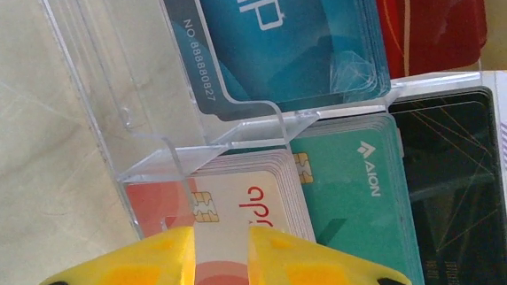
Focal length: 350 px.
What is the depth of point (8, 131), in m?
0.099
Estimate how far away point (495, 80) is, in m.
0.101
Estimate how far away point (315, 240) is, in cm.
11.1
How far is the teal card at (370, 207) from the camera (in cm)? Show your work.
True size ≈ 3.0 cm
Endpoints: (311, 218), (408, 201)
Size in the image = √((408 - 311)² + (218 - 201)²) = 98 px
Depth = focal length × true size / size in the image = 350 × 3.0 / 98 = 10.7 cm
